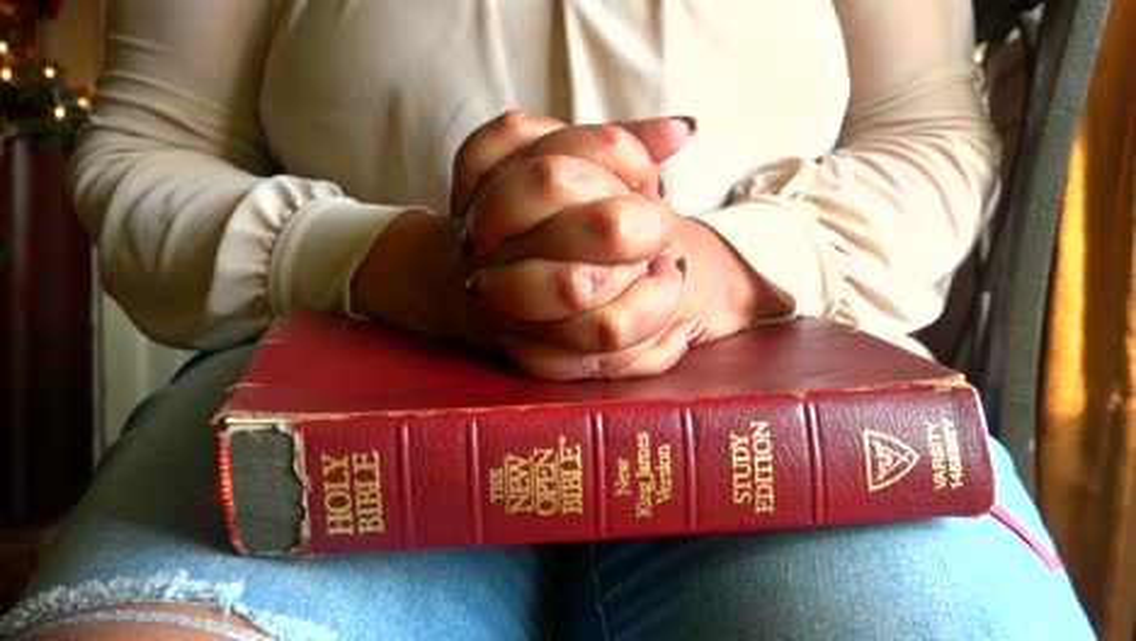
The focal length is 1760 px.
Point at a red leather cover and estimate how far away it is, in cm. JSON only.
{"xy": [603, 438], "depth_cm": 53.9}
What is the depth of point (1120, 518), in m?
0.78
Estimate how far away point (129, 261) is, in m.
0.76
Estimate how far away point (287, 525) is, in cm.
54.0
